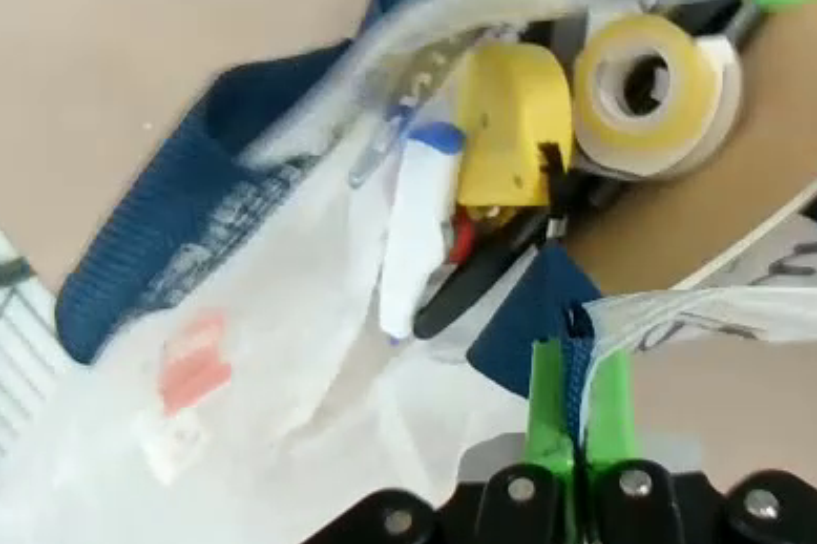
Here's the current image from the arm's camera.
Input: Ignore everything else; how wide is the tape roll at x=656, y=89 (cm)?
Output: approx. 6.2 cm
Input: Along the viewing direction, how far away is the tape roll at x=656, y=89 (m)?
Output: approx. 0.278 m
